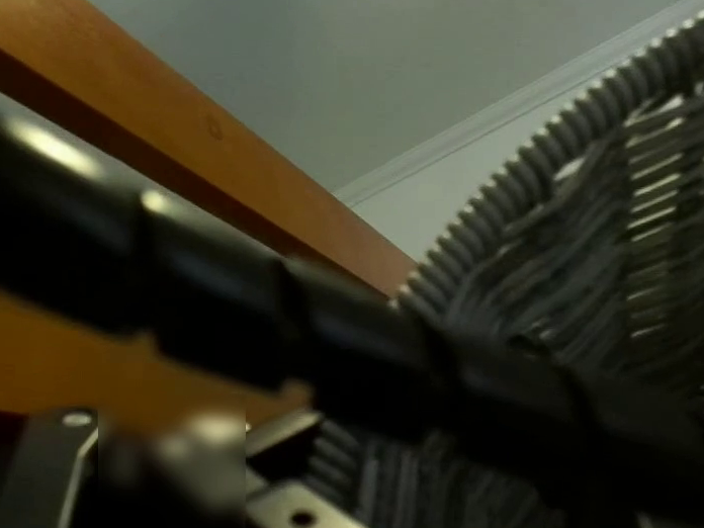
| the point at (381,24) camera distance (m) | 1.6 |
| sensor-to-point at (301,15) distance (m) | 1.6 |
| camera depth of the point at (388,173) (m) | 2.0 |
